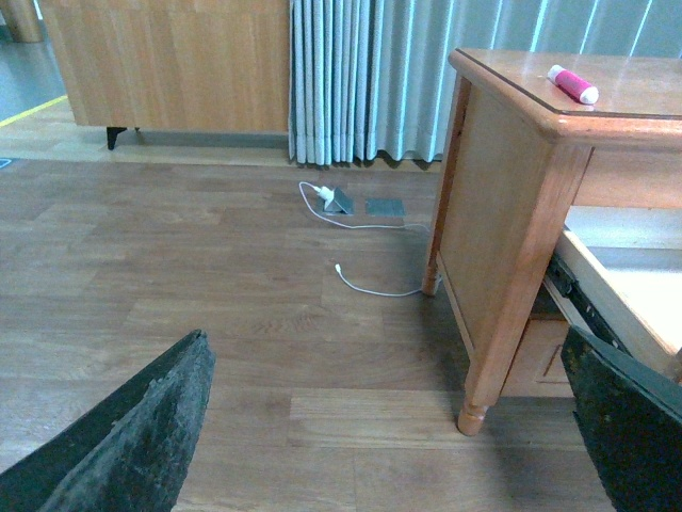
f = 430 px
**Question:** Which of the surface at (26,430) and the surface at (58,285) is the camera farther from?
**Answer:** The surface at (58,285).

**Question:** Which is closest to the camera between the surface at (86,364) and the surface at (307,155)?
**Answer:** The surface at (86,364).

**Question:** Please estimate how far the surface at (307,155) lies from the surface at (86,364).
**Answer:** 38.7 inches.

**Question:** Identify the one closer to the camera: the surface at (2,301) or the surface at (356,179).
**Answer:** The surface at (2,301).

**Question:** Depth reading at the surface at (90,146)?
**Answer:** 64.1 inches.

